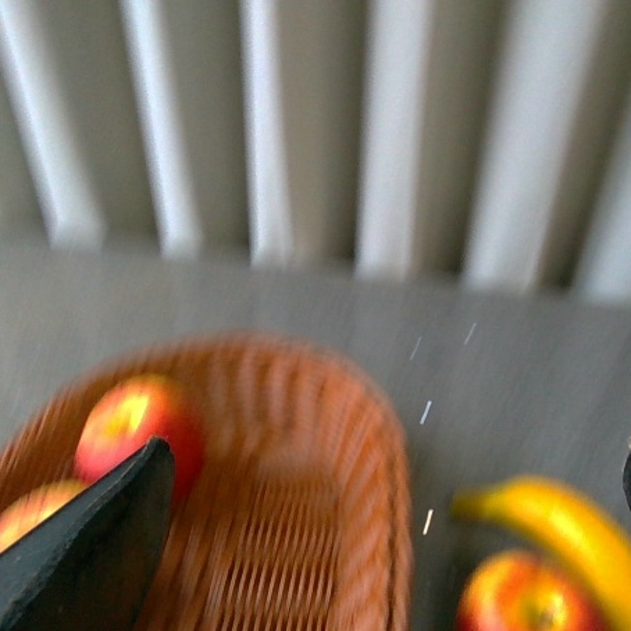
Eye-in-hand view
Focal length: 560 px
After turning the image a quarter turn clockwise, would the banana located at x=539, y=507 sit below or above the red apple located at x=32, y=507? below
Panning which way, right or left, would be sensible if you want the banana centred in the shot? right
